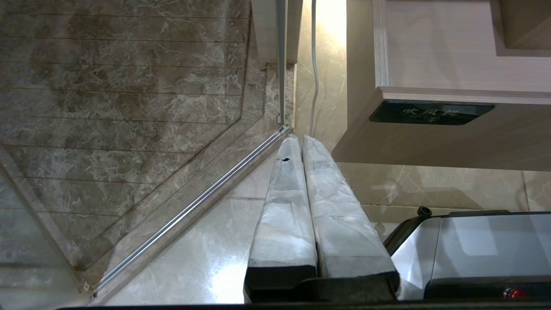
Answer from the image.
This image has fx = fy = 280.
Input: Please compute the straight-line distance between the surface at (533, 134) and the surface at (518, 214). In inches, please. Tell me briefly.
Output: Just about 7.1 inches.
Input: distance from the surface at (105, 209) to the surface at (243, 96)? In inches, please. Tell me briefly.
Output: Somewhere around 16.5 inches.
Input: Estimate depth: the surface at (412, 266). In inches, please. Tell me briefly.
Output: It's about 15.3 inches away.
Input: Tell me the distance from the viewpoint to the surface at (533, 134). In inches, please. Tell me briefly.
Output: I'd say 11.4 inches.
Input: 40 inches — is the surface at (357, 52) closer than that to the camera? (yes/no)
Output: Yes.
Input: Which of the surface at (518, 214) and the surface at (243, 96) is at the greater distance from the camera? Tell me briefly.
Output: The more distant is the surface at (243, 96).
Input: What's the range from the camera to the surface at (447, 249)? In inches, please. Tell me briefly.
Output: The camera is 15.5 inches from the surface at (447, 249).
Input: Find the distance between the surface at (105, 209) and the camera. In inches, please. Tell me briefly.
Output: Estimated at 24.9 inches.
